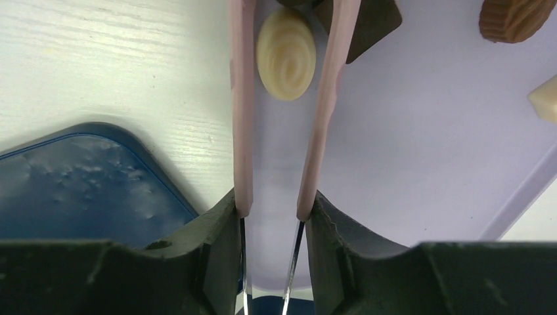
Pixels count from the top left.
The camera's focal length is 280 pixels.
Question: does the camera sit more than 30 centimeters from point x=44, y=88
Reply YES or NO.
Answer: NO

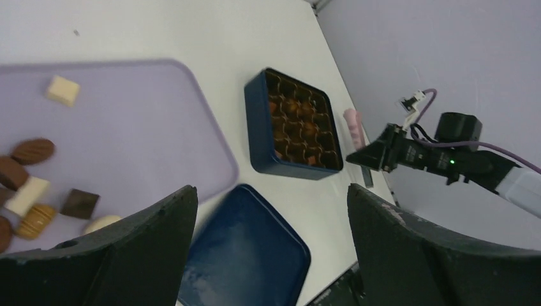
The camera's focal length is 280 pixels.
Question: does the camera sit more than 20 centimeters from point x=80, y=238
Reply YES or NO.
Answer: NO

